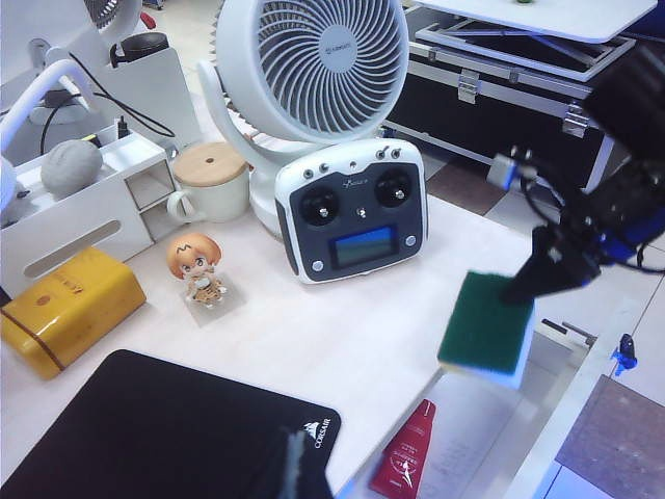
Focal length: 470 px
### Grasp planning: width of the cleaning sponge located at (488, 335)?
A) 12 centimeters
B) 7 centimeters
B) 7 centimeters

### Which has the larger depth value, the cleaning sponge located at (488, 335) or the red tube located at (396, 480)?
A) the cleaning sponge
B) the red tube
B) the red tube

